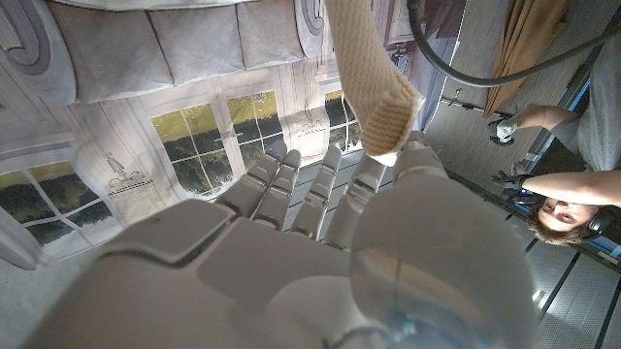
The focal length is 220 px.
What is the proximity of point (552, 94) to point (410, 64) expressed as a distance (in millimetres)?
1266

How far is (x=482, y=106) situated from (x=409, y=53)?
4.114ft

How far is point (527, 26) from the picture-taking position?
131.7cm

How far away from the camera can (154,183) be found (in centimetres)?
63.2

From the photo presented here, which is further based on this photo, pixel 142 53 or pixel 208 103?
pixel 208 103

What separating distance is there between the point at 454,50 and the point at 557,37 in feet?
2.79

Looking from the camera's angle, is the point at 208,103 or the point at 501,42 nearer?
the point at 208,103

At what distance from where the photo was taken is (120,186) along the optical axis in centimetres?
60.3

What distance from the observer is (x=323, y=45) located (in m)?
0.70

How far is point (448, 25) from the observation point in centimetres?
94.8

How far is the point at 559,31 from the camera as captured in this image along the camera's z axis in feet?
4.13

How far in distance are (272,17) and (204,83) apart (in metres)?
0.25

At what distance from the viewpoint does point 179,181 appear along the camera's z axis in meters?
0.65

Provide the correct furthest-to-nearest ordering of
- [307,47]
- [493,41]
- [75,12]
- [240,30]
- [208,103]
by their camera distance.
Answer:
[493,41], [307,47], [208,103], [240,30], [75,12]

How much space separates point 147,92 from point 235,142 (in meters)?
0.24

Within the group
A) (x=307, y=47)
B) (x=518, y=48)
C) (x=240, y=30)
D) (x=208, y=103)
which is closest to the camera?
(x=240, y=30)

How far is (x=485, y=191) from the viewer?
1.88 meters

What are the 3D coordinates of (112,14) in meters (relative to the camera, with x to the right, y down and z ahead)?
(-0.409, -0.314, 0.436)

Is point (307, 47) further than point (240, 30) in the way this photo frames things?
Yes

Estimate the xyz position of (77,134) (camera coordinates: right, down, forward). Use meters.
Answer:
(-0.546, -0.102, 0.497)

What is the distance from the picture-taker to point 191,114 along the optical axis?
61.1 cm

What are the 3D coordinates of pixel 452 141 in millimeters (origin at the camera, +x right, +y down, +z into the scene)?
(1270, -347, 1979)

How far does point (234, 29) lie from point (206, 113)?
0.726ft
